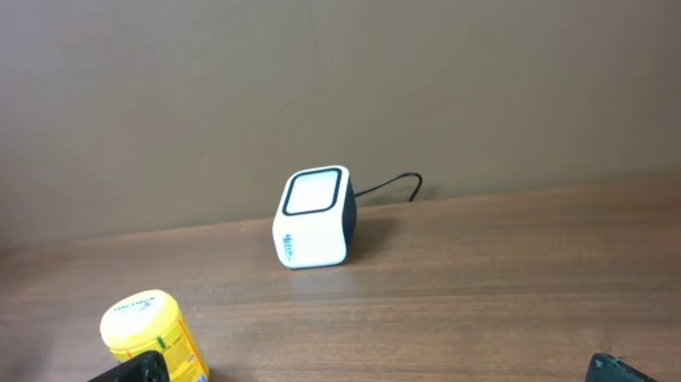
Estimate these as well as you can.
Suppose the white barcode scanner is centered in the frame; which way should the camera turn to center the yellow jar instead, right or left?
left

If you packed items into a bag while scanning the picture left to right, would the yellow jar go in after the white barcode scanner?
no

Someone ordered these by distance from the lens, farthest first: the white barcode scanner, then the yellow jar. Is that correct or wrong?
correct

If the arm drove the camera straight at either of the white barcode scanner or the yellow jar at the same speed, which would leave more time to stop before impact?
the white barcode scanner

